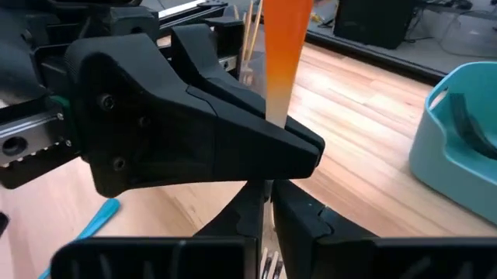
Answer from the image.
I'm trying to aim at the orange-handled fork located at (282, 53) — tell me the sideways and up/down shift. Right 0 mm, up 54 mm.
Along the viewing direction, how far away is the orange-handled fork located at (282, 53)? 77 mm.
